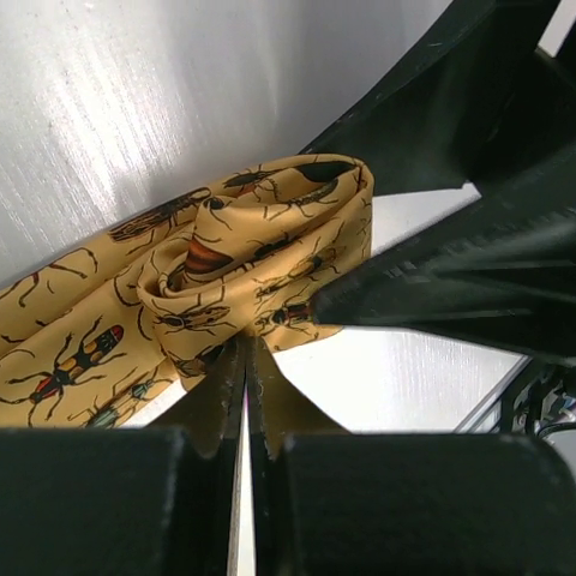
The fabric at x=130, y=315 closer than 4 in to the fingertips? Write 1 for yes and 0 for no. 1
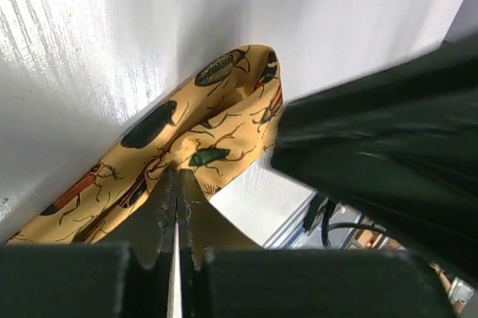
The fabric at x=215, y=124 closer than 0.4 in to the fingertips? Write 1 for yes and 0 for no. 0
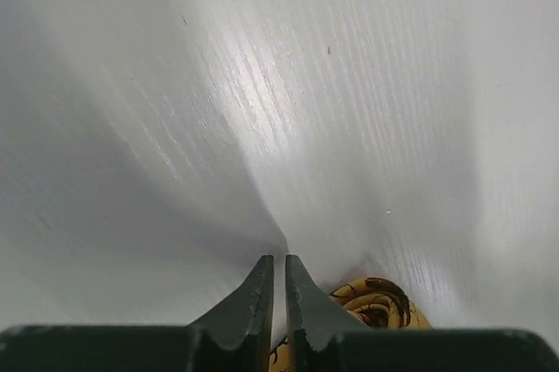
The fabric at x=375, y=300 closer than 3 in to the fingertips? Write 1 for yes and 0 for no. 1
